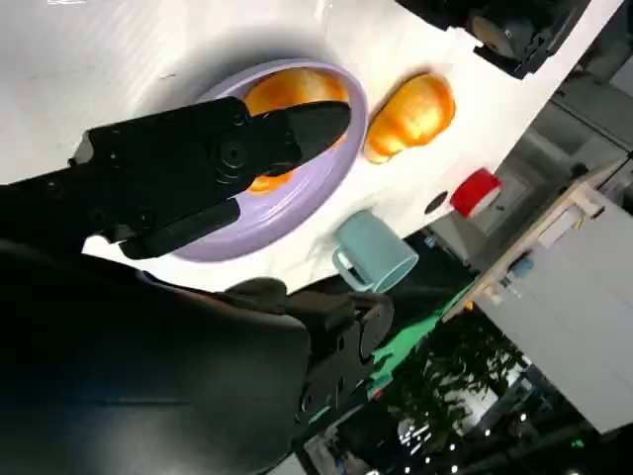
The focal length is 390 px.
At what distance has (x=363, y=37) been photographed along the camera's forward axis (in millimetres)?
299

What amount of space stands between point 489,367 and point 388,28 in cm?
420.8

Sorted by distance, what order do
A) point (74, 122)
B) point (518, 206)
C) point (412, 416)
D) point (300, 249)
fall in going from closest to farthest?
point (74, 122) < point (300, 249) < point (518, 206) < point (412, 416)

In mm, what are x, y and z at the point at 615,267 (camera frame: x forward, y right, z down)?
(1793, 1397, 125)

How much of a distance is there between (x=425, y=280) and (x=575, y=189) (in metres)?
0.958

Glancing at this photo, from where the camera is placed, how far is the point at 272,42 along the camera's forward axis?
253 millimetres

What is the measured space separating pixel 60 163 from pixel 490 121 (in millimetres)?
567

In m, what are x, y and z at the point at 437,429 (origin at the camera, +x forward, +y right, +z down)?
(4.091, 1.282, 2.013)

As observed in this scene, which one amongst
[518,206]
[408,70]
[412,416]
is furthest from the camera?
[412,416]

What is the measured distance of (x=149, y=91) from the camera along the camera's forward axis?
225mm

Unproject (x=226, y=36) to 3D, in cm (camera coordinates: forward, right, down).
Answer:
(23.0, -5.4, -12.3)

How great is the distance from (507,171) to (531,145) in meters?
0.153

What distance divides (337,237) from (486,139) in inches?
12.08

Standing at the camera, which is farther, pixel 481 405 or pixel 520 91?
pixel 481 405

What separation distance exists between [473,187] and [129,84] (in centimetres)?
64.8

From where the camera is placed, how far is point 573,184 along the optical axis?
1.588 m

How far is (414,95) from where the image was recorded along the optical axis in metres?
0.368

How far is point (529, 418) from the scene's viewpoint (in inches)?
162.35

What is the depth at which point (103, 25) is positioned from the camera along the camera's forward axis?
0.611ft

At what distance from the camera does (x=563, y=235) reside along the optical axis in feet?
6.177

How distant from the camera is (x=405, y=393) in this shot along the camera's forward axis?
3.932 meters

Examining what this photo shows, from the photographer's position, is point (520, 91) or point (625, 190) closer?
point (520, 91)

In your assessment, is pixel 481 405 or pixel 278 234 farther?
pixel 481 405
